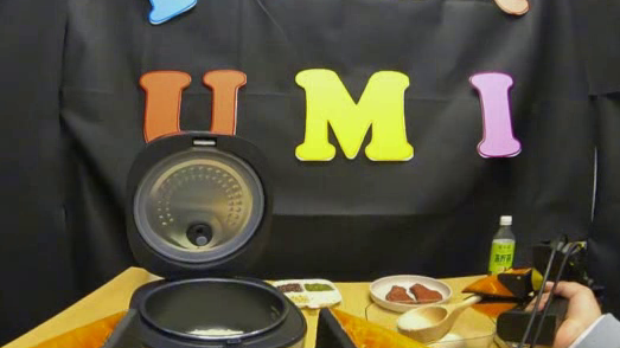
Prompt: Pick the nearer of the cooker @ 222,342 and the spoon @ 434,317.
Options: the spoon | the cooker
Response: the cooker

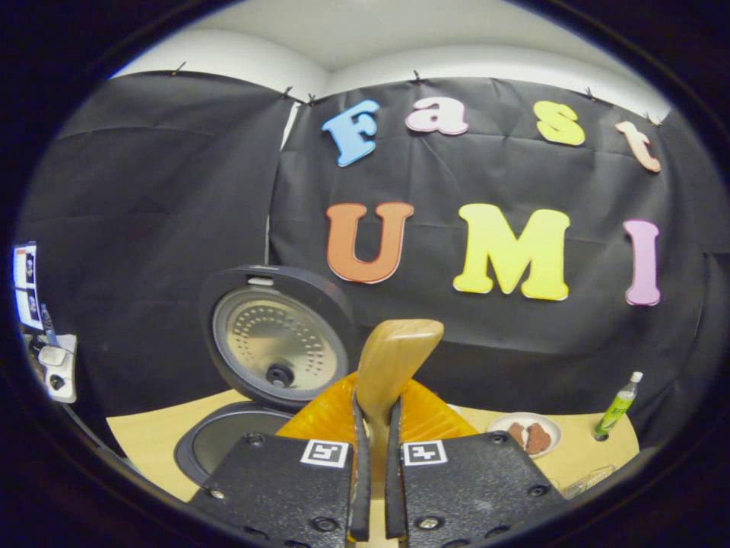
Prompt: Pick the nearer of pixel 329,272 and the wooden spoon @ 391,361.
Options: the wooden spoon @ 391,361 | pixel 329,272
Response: the wooden spoon @ 391,361

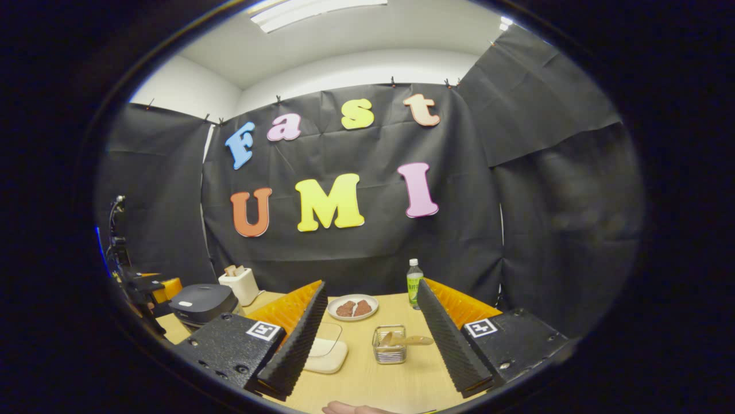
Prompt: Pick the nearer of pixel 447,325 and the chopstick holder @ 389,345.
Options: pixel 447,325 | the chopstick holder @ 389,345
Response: pixel 447,325

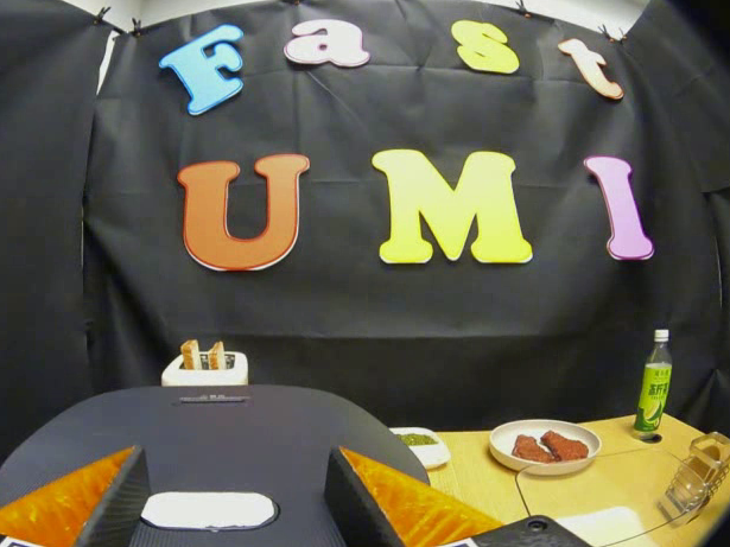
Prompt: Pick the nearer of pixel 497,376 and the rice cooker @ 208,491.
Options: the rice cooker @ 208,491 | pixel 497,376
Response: the rice cooker @ 208,491

